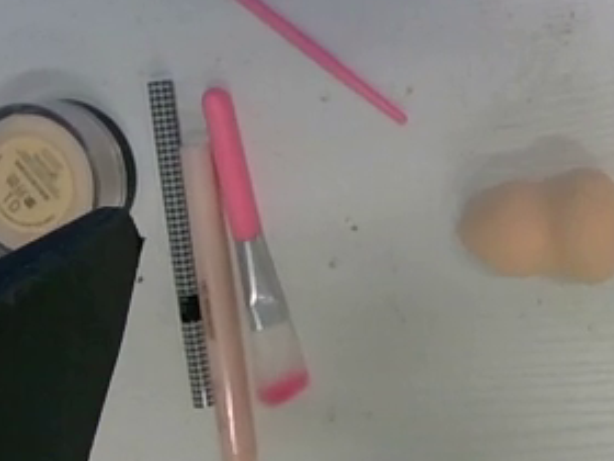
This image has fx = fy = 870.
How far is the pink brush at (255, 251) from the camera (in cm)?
33.6
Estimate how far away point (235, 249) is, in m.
0.33
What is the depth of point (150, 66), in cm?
33.8
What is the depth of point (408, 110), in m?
0.32
